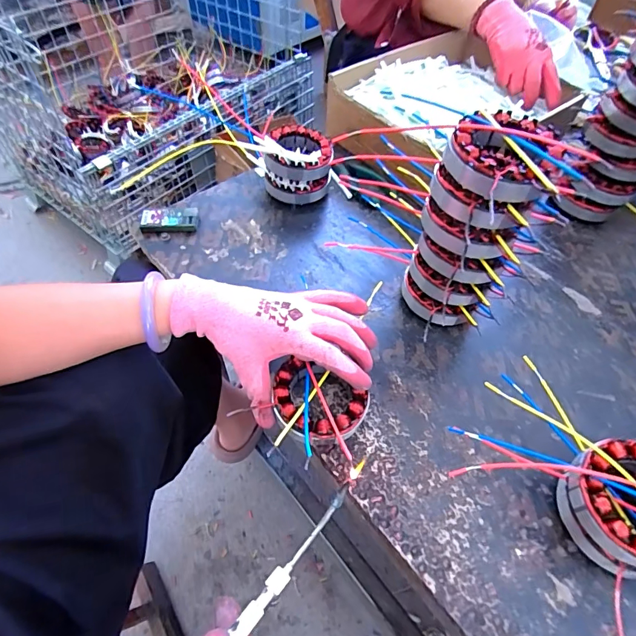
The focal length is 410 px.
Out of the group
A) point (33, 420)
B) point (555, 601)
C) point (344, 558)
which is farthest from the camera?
point (344, 558)

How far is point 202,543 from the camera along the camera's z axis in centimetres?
81.1

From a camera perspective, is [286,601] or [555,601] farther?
[286,601]

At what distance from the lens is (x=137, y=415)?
1.307 feet

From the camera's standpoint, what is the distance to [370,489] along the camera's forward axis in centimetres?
34.9

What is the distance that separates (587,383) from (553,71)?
1.482ft

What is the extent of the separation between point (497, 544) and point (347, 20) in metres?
1.14

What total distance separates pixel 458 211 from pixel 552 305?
22.7cm

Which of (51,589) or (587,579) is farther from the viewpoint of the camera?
(51,589)

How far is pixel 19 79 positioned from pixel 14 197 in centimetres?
53.8

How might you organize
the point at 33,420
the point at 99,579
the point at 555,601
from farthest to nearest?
1. the point at 99,579
2. the point at 33,420
3. the point at 555,601

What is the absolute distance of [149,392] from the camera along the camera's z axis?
400 mm

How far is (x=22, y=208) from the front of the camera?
53.93 inches

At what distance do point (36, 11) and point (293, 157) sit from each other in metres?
1.51

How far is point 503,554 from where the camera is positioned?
326mm

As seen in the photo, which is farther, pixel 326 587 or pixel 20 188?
pixel 20 188

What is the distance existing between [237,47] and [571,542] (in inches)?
64.23

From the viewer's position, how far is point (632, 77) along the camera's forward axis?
434 millimetres

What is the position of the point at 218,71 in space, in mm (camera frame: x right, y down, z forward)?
(-345, -860, 1431)

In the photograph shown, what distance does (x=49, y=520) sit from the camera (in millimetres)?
359

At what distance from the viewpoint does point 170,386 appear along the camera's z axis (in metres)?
0.41

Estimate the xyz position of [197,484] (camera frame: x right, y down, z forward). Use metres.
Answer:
(-0.255, 0.352, 0.866)

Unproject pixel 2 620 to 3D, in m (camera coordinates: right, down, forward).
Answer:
(-0.241, 0.231, 0.314)
